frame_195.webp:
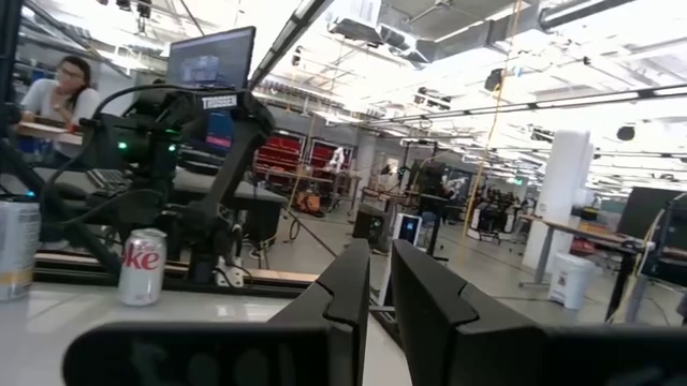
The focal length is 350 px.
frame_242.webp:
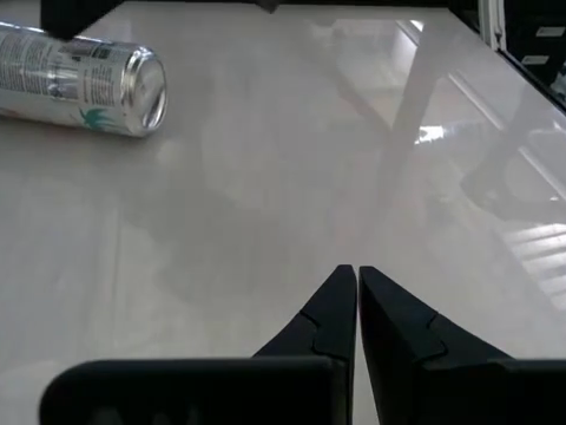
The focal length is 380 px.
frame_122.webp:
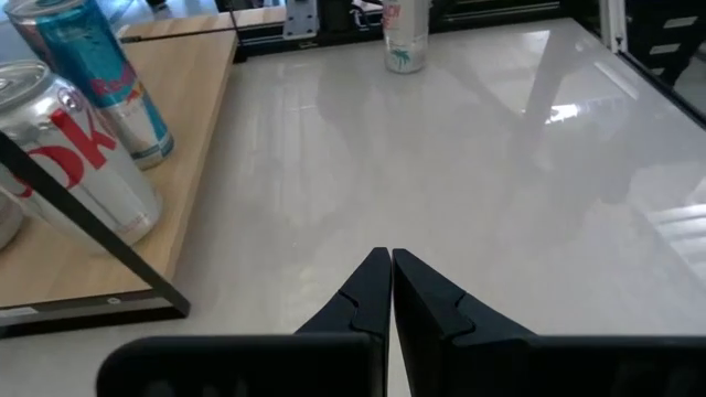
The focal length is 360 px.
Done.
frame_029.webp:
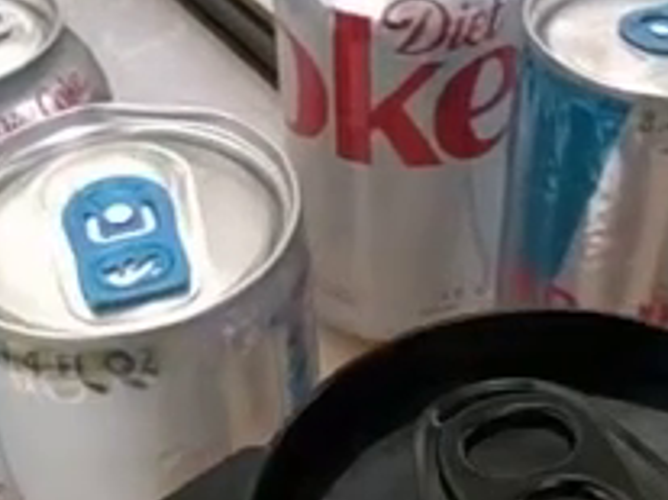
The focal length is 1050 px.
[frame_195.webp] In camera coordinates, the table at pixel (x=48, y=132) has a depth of 212 centimetres.
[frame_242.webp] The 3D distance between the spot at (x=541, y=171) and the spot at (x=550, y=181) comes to 1 centimetre.
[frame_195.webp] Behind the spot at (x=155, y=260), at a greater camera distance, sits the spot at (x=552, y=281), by 363 centimetres.
